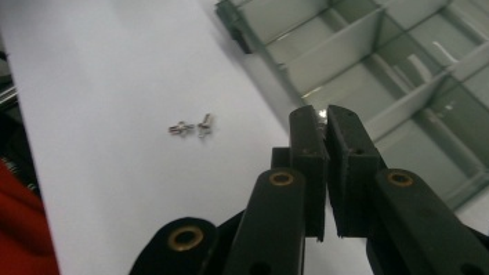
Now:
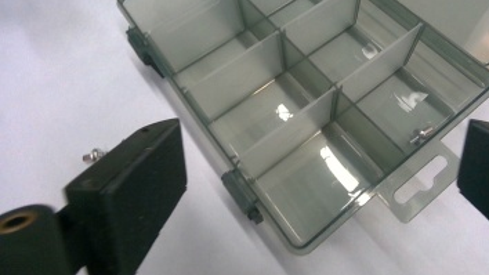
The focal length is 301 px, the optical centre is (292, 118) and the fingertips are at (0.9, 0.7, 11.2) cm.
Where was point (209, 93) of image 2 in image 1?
[302, 71]
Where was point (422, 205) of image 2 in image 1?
out of view
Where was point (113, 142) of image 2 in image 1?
[196, 116]
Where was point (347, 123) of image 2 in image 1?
[443, 112]
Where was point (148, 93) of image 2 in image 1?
[229, 68]
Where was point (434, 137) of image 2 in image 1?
out of view
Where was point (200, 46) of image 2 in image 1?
[284, 22]
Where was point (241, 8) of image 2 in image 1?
out of view
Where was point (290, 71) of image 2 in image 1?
[379, 52]
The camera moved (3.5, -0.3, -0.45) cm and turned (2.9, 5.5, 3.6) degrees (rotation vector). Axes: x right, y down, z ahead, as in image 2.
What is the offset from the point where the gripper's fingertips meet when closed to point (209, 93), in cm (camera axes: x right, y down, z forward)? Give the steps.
Match in image 1: (302, 71)
Lens distortion: small
Corrected for the turn = (302, 71) rotated by (-2.9, -5.5, -3.6) degrees = (271, 87)
Parallax in x = 271 − 209 = 62 px
Pixels from centre = 271 − 292 = -21 px
Depth = (focal length × move right − pixels from centre × move ahead) / parallax = (301 × 3.5 − (-21) × (-0.45)) / 62 = (1053.5 − 9.45) / 62 = 1044.05 / 62 = 16.8 cm
Right of the camera = (x − centre x) × depth / focal length = (209 − 292) × 16.8 / 301 = -4.6 cm
Down from the camera = (y − centre y) × depth / focal length = (93 − 118) × 16.8 / 301 = -1.4 cm
Offset = (right, down, depth) − fingertips = (-4.6, -1.4, 16.8) − (0.9, 0.7, 11.2) = (-5.5, -2.1, 5.6) cm
Between the fingers? no
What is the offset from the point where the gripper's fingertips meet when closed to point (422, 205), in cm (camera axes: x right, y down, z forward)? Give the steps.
Match in image 1: out of view, so can't triangulate
Depth ≈ 13.1 cm
Right of the camera = (x − centre x) × depth / focal length = (422 − 292) × 13.1 / 301 = 5.7 cm
Down from the camera = (y − centre y) × depth / focal length = (205 − 118) × 13.1 / 301 = 3.8 cm
Offset = (right, down, depth) − fingertips = (5.7, 3.8, 13.1) − (0.9, 0.7, 11.2) = (4.8, 3.1, 1.9) cm
Between the fingers? no
